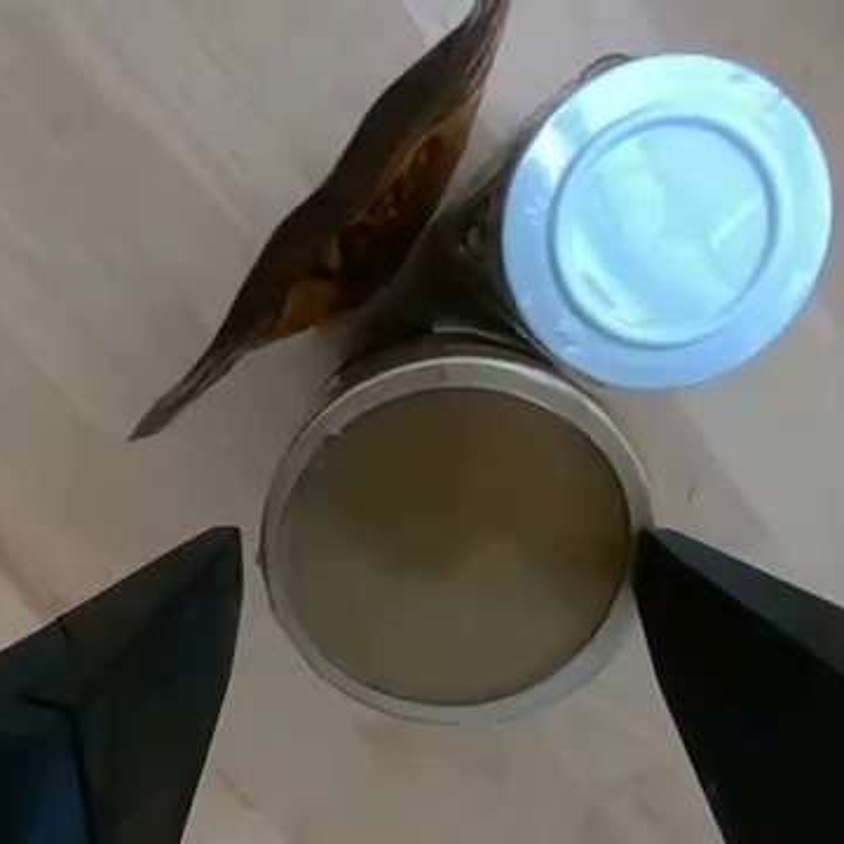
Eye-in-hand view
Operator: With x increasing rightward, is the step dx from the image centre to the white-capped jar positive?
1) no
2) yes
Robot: 2
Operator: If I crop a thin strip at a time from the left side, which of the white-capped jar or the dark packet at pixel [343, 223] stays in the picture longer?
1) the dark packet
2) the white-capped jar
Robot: 2
